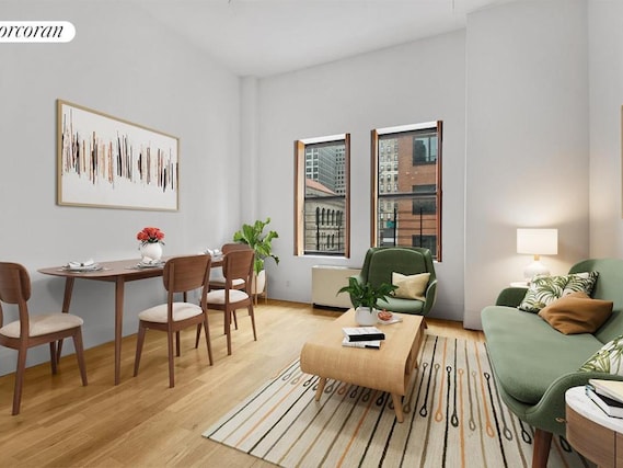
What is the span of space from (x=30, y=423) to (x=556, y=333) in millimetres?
3304

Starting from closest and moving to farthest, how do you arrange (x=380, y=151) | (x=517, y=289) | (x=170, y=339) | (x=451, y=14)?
1. (x=170, y=339)
2. (x=517, y=289)
3. (x=451, y=14)
4. (x=380, y=151)

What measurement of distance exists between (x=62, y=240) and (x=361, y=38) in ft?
13.3

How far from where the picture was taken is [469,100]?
3630 mm

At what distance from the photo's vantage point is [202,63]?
4.35 metres

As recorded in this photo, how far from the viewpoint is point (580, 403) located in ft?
3.68

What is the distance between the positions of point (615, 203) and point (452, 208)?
1527 mm

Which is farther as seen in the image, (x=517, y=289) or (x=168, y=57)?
(x=168, y=57)

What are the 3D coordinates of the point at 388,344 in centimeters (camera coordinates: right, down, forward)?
(49, 71, 205)

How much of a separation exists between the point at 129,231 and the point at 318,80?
3353 millimetres

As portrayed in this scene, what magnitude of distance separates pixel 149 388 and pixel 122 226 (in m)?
1.78

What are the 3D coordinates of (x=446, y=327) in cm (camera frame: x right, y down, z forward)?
(156, 108, 372)

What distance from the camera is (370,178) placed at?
4.44 metres

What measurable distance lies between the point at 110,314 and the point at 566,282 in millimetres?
4113

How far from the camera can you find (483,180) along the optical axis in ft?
11.7

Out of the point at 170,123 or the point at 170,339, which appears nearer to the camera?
the point at 170,339

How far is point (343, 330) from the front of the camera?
2.23 m

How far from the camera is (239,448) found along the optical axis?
64.5 inches

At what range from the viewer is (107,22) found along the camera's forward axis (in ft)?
10.2

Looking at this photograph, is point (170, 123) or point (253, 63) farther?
point (253, 63)

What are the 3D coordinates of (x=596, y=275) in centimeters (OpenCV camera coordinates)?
(216, 32, 245)

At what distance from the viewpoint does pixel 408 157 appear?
4389 mm

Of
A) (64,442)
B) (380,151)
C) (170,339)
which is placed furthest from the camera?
(380,151)
